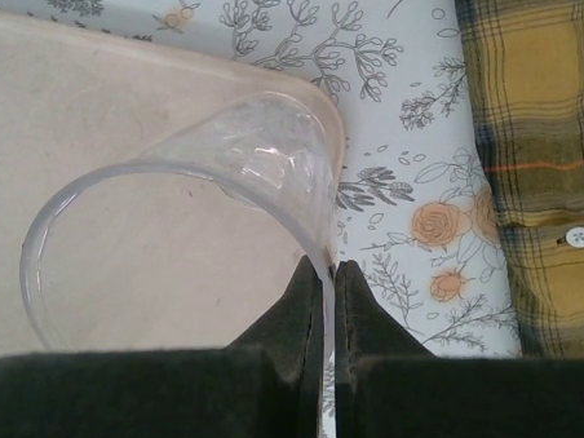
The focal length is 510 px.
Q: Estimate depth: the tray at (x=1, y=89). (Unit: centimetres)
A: 28.9 cm
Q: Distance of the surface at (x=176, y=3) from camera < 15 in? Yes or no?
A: yes
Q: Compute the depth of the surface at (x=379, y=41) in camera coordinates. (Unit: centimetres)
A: 26.4 cm
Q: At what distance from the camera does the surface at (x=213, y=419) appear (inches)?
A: 1.3 in
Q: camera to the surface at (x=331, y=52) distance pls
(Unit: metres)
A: 0.268 m
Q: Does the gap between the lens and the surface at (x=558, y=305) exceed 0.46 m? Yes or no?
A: no
